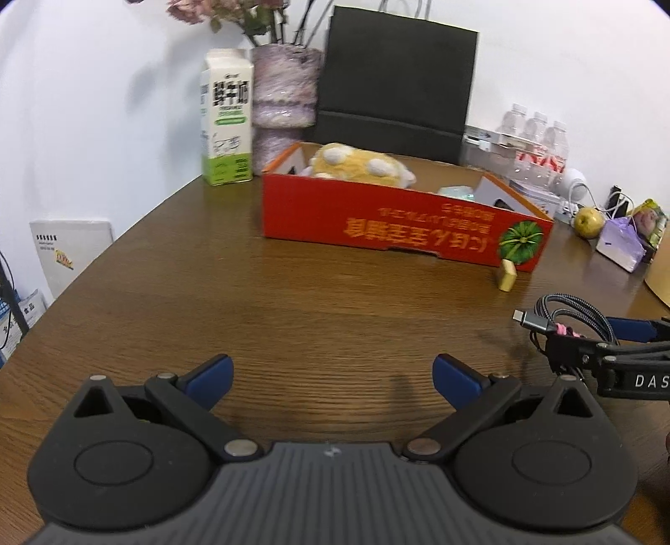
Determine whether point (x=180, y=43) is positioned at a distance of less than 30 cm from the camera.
nope
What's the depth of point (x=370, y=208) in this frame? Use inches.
around 11.7 in
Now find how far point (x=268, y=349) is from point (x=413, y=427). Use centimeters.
around 10.1 cm
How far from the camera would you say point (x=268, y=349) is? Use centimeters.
around 19.5 cm
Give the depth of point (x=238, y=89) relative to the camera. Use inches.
around 16.1 in
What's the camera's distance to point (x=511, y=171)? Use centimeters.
around 55.0 cm
